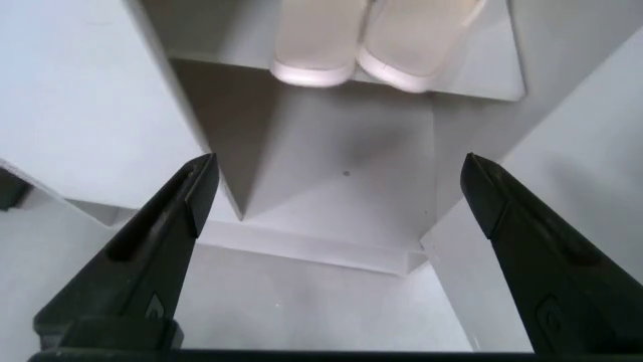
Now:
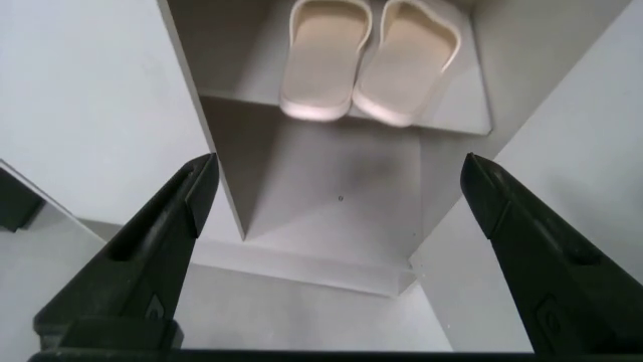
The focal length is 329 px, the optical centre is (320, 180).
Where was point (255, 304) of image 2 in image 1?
[258, 283]
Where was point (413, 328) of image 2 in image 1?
[423, 307]
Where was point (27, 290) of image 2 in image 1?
[24, 271]
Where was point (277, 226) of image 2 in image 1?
[278, 205]
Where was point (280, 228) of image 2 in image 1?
[281, 207]
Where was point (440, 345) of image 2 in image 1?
[451, 326]
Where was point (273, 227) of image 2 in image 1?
[273, 206]
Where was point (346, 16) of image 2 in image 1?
out of view
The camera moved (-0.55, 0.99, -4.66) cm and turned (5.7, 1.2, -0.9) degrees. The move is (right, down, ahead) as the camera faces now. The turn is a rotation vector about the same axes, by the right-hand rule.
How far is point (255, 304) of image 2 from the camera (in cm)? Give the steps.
Match in image 1: (258, 283)
Lens distortion: small
Corrected for the turn = (258, 283) rotated by (-5.7, -1.2, 0.9) degrees = (246, 320)
Disparity in y = 320 - 304 = 16 px
Pixels from centre = 320 - 180 = 140 px
Depth = (focal length * move down - pixels from centre * move ahead) / disparity = (329 * 0.99 - 140 * (-4.66)) / 16 = (325.71 - (-652.4)) / 16 = 978.11 / 16 = 61.1 cm
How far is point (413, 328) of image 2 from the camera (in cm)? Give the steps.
Match in image 1: (423, 307)
Lens distortion: small
Corrected for the turn = (423, 307) rotated by (-5.7, -1.2, 0.9) degrees = (418, 347)
Disparity in y = 347 - 328 = 19 px
Pixels from centre = 347 - 180 = 167 px
Depth = (focal length * move down - pixels from centre * move ahead) / disparity = (329 * 0.99 - 167 * (-4.66)) / 19 = (325.71 - (-778.22)) / 19 = 1103.93 / 19 = 58.1 cm
